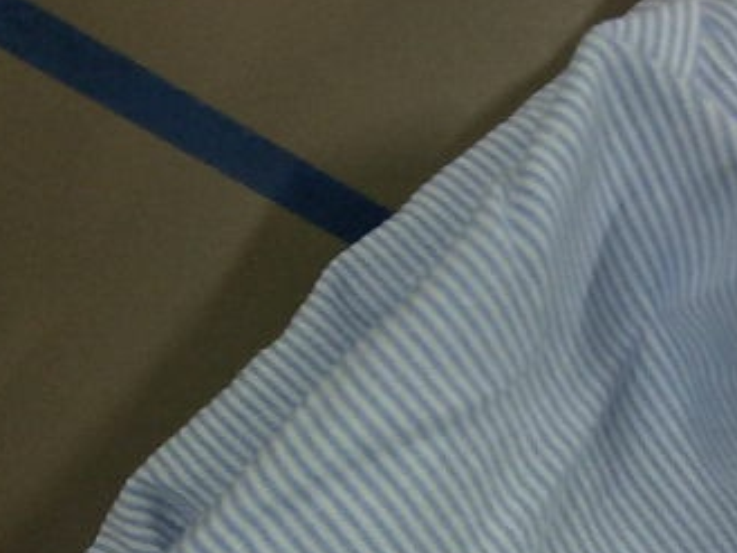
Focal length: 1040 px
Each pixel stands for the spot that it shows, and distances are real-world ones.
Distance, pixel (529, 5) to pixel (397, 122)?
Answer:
3.8 centimetres
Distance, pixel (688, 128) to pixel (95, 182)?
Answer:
10.8 centimetres
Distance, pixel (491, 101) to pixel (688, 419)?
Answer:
7.6 centimetres
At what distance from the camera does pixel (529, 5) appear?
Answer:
22.0 centimetres
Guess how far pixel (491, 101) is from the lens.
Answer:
21.7 centimetres
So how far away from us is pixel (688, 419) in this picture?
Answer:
20.0 centimetres
